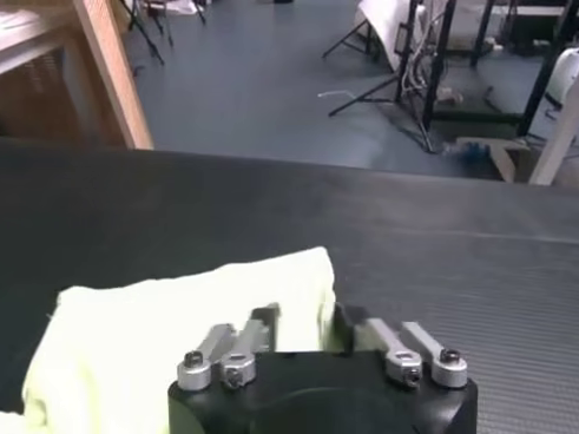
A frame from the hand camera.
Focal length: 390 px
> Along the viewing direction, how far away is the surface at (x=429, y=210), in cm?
30.1 cm.
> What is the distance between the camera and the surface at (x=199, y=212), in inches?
Looks like 12.0 in.
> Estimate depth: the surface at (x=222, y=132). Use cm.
Roughly 216.1 cm.
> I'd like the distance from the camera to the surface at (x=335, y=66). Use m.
Estimated at 2.909 m.
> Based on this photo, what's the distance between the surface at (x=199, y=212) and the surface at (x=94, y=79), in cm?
About 88.6 cm, straight-line.
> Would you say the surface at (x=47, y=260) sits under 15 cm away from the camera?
No.
